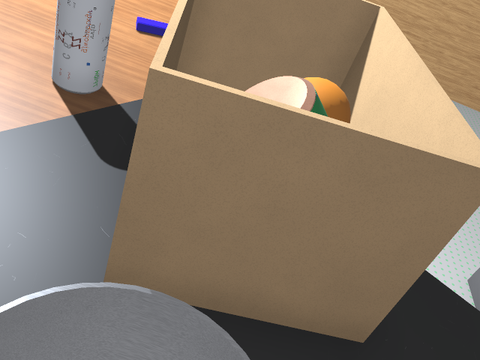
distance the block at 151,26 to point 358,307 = 19.9 inches
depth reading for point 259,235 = 11.3 inches
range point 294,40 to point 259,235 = 11.7 inches
